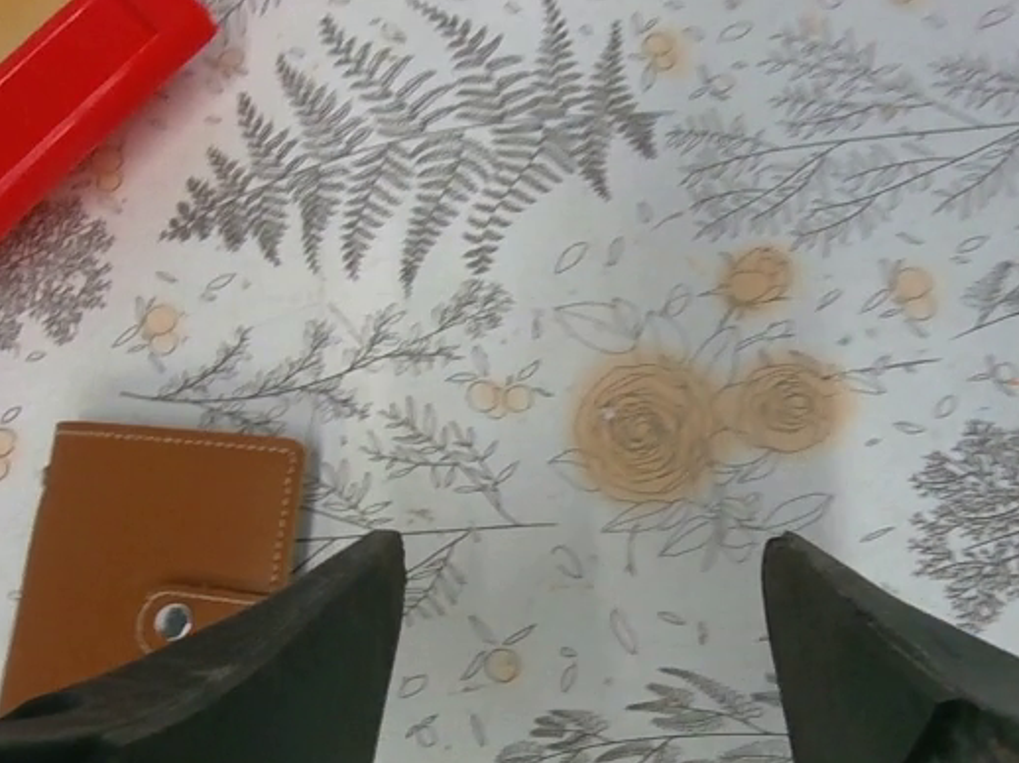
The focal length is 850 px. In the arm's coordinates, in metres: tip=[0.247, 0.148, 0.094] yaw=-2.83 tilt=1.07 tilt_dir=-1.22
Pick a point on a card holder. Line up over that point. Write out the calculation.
Card holder: at (170, 504)
Going straight down, the gripper lands at: (612, 579)
Error right in the image ≈ -0.119 m
Error up in the image ≈ 0.021 m
Image right, in the arm's axes = (cos(yaw), sin(yaw)) = (cos(-2.83), sin(-2.83)) = (-0.952, -0.307)
Image up, in the arm's axes = (-sin(yaw), cos(yaw)) = (0.307, -0.952)
Move = error right × image right + error up × image up = -0.119 × (-0.952, -0.307) + 0.021 × (0.307, -0.952) = (0.120, 0.017) m
Target = tip + move = (0.247, 0.148) + (0.120, 0.017) = (0.367, 0.165) m
Distance to move = √(0.120² + 0.017²) = 0.121 m
Lined up to begin with (within 0.02 m)? 0.121 ≥ 0.02, so no
